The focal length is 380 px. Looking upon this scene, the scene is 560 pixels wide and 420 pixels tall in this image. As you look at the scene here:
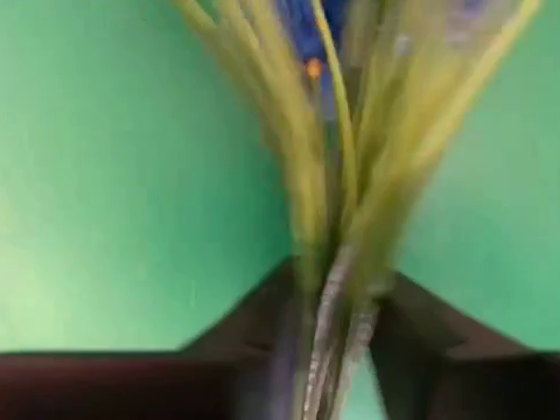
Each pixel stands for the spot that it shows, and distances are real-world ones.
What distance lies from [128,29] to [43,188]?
0.055m

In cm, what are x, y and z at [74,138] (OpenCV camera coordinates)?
(-6.2, -2.1, 11.5)

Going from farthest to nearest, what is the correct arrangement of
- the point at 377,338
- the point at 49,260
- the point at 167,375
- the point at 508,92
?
the point at 49,260 > the point at 508,92 > the point at 377,338 > the point at 167,375

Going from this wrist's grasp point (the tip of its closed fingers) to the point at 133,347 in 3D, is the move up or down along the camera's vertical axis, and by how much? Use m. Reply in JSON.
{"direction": "down", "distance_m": 0.027}

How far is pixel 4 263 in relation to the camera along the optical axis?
12.4 centimetres

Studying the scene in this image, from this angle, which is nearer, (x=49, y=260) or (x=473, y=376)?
(x=473, y=376)

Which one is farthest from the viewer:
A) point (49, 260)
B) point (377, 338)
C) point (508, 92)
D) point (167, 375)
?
point (49, 260)

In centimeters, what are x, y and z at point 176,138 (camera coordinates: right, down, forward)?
(-3.0, -2.1, 11.2)

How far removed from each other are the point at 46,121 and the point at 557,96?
148 millimetres

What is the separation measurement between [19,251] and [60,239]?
1.5 cm

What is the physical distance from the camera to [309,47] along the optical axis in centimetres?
9.4

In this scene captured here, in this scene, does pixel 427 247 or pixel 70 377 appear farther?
pixel 427 247

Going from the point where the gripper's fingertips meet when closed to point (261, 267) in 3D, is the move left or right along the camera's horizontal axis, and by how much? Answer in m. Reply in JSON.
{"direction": "left", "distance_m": 0.020}

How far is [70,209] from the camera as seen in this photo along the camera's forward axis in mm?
119

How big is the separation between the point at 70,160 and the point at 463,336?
114 millimetres

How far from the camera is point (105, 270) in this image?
0.399ft

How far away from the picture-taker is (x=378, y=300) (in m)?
0.080

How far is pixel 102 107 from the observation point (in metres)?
0.113

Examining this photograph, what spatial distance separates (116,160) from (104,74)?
0.025 meters

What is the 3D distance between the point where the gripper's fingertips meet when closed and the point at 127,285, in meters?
0.065

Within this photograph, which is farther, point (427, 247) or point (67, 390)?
point (427, 247)

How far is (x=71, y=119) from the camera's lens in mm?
114

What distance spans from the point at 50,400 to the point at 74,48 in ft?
0.349

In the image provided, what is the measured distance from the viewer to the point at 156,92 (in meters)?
0.110

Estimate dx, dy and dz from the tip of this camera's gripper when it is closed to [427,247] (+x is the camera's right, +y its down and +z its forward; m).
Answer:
(0.030, -0.006, 0.003)

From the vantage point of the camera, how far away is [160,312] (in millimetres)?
123

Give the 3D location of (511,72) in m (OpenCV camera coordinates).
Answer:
(0.064, -0.038, 0.101)
